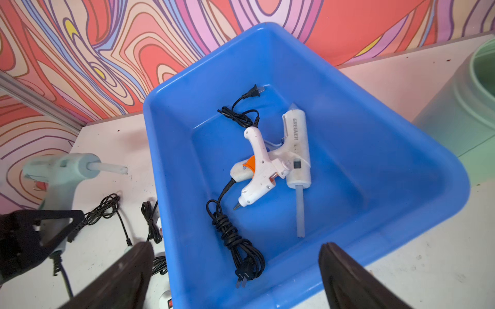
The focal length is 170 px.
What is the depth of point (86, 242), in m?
0.398
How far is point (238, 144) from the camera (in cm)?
39.6
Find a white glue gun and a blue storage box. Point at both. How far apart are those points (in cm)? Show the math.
White glue gun: at (286, 162), depth ≈ 29.6 cm
Blue storage box: at (390, 183), depth ≈ 22.5 cm
Difference across the image ≈ 12.0 cm
Depth difference = 29.6 - 22.5 = 7.1 cm
Distance = √(difference across the image² + depth difference²) = √(12.0² + 7.1²) = 13.9 cm
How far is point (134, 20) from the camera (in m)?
0.384
